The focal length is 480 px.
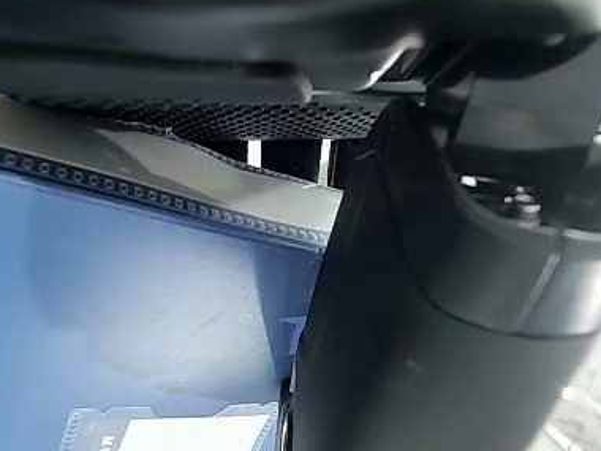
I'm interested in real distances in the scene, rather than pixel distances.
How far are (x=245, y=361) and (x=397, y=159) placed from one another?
68 mm

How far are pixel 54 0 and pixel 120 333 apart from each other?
72 millimetres

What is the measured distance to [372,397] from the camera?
0.072m

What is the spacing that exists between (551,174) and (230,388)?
85mm

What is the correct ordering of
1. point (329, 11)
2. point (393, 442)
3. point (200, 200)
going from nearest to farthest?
1. point (329, 11)
2. point (393, 442)
3. point (200, 200)

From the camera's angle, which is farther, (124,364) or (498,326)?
(124,364)

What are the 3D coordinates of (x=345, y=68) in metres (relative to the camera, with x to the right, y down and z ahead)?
(0.006, -0.020, 0.062)

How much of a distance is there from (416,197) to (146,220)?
51 millimetres

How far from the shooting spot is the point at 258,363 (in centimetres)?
11.5

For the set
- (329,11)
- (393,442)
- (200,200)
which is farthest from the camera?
(200,200)

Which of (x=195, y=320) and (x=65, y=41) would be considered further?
(x=195, y=320)

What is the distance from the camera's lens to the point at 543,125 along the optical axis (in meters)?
0.062

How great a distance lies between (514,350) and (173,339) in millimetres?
70

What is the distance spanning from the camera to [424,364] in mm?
67

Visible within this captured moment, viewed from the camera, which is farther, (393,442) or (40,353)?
(40,353)

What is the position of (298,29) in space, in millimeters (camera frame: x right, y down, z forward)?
(0, -22, 53)

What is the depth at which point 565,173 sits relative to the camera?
66mm

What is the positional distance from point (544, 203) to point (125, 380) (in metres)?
0.093

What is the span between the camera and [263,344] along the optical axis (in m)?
0.111

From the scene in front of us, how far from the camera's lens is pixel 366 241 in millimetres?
69

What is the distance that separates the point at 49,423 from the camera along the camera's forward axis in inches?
4.38

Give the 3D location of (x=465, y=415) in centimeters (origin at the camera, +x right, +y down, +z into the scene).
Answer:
(2.4, 2.7, 7.2)

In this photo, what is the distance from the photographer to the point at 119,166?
0.300 feet
